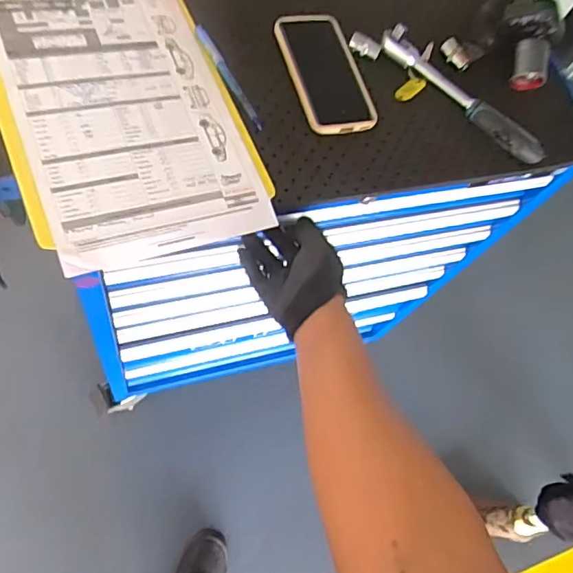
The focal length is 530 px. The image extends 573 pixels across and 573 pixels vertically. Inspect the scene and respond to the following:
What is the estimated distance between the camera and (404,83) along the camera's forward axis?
66.9cm

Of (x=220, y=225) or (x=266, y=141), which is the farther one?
(x=266, y=141)

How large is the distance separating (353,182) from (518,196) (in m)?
0.338

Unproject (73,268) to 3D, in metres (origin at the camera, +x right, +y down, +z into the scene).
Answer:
(-0.186, -0.016, 0.466)

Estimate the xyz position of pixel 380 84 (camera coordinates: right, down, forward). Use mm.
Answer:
(117, -251, 660)

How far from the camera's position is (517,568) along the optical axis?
58.19 inches

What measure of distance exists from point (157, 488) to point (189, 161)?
41.38 inches

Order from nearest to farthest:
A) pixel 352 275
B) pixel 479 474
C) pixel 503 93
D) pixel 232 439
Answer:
1. pixel 503 93
2. pixel 352 275
3. pixel 232 439
4. pixel 479 474

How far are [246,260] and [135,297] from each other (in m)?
0.195

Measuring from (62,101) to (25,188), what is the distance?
107 mm

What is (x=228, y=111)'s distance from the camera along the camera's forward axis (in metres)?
0.583

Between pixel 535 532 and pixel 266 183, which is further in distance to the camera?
pixel 535 532

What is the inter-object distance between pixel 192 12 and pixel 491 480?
154.9 cm

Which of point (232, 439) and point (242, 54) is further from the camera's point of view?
point (232, 439)

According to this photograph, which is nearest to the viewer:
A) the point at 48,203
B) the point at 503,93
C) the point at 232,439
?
the point at 48,203

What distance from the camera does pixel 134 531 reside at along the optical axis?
1.318m

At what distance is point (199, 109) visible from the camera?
574 mm

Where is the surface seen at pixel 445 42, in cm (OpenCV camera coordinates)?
(21.0, -32.2, 70.2)

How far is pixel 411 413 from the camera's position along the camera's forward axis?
177.8 cm

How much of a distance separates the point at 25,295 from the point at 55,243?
1.013 meters

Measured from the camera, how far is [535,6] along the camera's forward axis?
67.5 centimetres

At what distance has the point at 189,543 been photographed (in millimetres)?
1296

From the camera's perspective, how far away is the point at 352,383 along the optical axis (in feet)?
1.419
